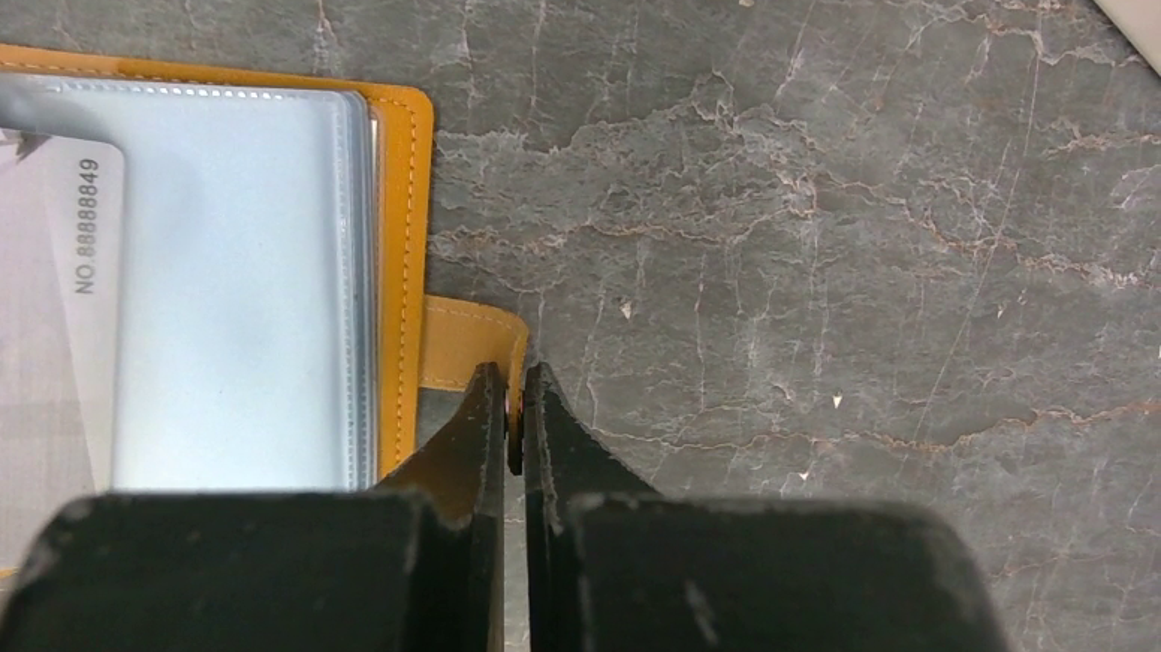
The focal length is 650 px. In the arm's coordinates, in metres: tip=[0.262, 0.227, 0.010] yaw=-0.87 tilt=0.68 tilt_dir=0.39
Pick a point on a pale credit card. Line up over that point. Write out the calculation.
Pale credit card: at (5, 195)
Going straight down, the gripper lands at: (510, 366)
Error right in the picture ~ -0.090 m
Error up in the picture ~ 0.045 m
Picture right, in the arm's axes = (cos(yaw), sin(yaw)) = (cos(-0.87), sin(-0.87)) = (0.645, -0.764)
Picture up, in the arm's axes = (-sin(yaw), cos(yaw)) = (0.764, 0.645)
Move = error right * picture right + error up * picture up = -0.090 * (0.645, -0.764) + 0.045 * (0.764, 0.645) = (-0.024, 0.098) m
Goal = tip + move = (0.262, 0.227) + (-0.024, 0.098) = (0.238, 0.325) m
Length of the move = sqrt((-0.024)**2 + 0.098**2) = 0.101 m
Lined up to begin with (within 0.02 m)? 0.101 >= 0.02, so no
